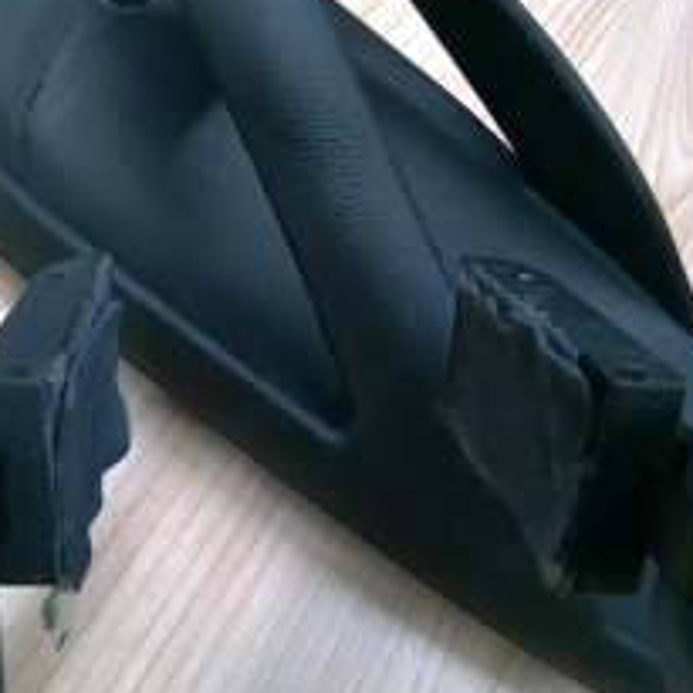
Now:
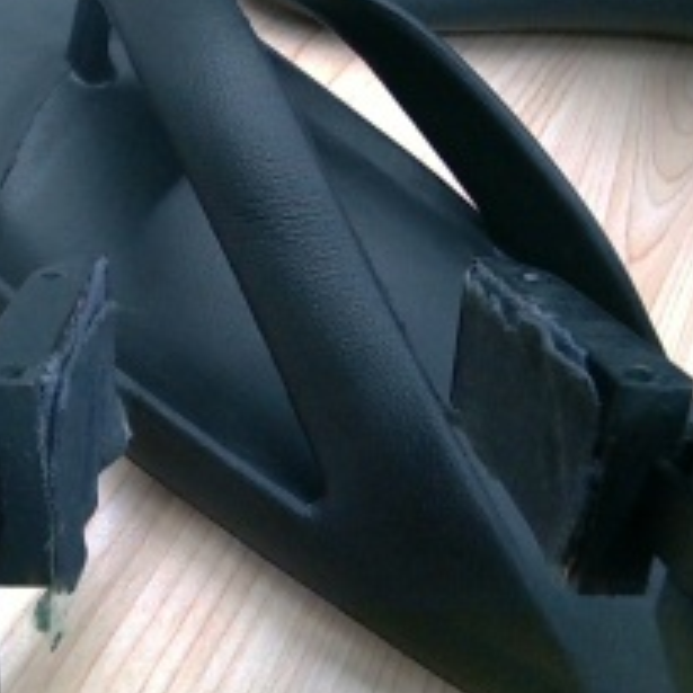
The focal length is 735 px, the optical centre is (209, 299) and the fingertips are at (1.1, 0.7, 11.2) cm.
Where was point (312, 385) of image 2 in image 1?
[343, 311]
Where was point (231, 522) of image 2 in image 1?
[255, 448]
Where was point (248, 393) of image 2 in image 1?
[277, 317]
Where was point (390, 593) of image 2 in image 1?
[414, 519]
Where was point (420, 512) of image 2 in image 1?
[444, 449]
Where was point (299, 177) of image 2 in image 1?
[339, 98]
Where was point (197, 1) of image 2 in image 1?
out of view
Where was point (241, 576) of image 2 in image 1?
[263, 502]
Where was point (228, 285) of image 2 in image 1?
[261, 209]
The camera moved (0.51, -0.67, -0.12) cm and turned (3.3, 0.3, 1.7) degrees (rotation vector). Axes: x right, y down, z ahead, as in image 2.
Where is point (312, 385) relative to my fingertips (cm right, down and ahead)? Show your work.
In image 1: (343, 311)
Lens distortion: small
Corrected for the turn = (343, 311) rotated by (-3.3, -0.3, -1.7) degrees = (340, 349)
Shift in y = 349 - 385 = -36 px
Pixels from centre = 349 - 299 = 50 px
Depth = (focal length · move down - pixels from centre · move ahead) / shift = (735 · (-0.67) - 50 · (-0.12)) / (-36) = (-492.45 - (-6)) / (-36) = -486.45 / (-36) = 13.5 cm
Right of the camera = (x - centre x) · depth / focal length = (312 - 209) · 13.5 / 735 = 1.9 cm
Down from the camera = (y - centre y) · depth / focal length = (385 - 299) · 13.5 / 735 = 1.6 cm
From the fingertips = (right, down, depth) - fingertips = (1.9, 1.6, 13.5) - (1.1, 0.7, 11.2) = (0.8, 0.9, 2.3) cm
Would the fingertips close on that exact spot? no
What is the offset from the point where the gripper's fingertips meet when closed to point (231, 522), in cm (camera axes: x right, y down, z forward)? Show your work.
In image 1: (255, 448)
Lens distortion: small
Corrected for the turn = (255, 448) rotated by (-3.3, -0.3, -1.7) degrees = (257, 491)
Shift in y = 491 - 522 = -31 px
Pixels from centre = 491 - 299 = 192 px
Depth = (focal length · move down - pixels from centre · move ahead) / shift = (735 · (-0.67) - 192 · (-0.12)) / (-31) = (-492.45 - (-23.04)) / (-31) = -469.41 / (-31) = 15.1 cm
Right of the camera = (x - centre x) · depth / focal length = (231 - 209) · 15.1 / 735 = 0.5 cm
Down from the camera = (y - centre y) · depth / focal length = (522 - 299) · 15.1 / 735 = 4.6 cm
From the fingertips = (right, down, depth) - fingertips = (0.5, 4.6, 15.1) - (1.1, 0.7, 11.2) = (-0.6, 3.9, 3.9) cm
Would the fingertips close on that exact spot? no
